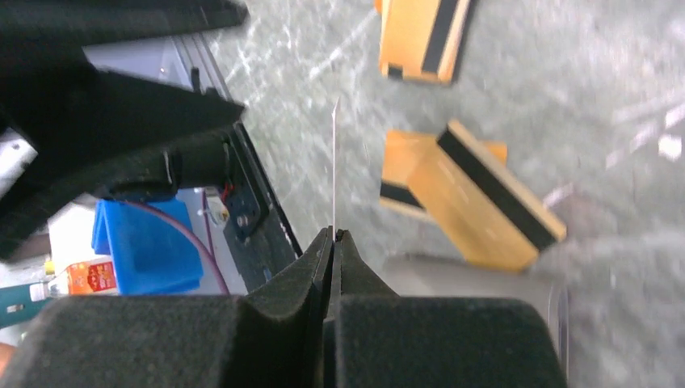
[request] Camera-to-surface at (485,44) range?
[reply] 7.4 inches
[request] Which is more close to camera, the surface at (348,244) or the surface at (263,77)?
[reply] the surface at (348,244)
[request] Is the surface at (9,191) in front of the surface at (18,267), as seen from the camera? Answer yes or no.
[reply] yes
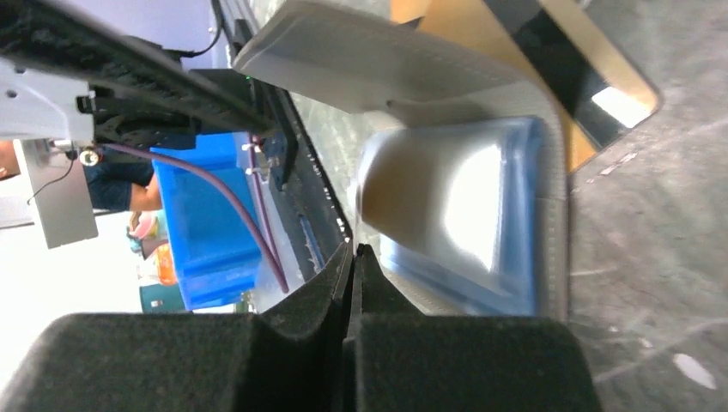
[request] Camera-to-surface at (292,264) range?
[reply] 15.4 inches
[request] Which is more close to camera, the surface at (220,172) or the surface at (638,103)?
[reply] the surface at (638,103)
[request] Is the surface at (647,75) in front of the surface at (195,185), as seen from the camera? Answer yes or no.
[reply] yes
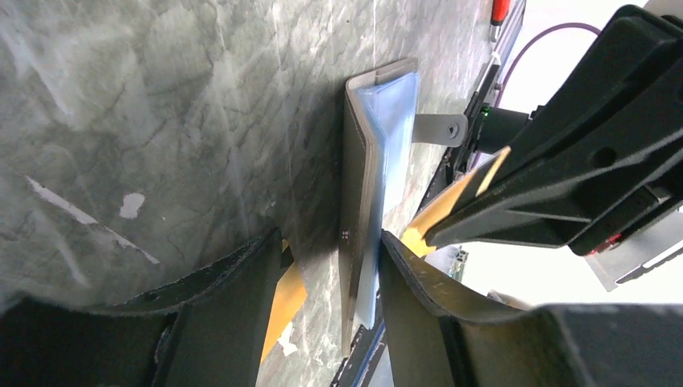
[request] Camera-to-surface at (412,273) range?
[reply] 3.7 inches
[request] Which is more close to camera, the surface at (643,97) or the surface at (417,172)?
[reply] the surface at (643,97)
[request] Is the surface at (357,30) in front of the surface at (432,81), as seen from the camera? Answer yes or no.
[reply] yes
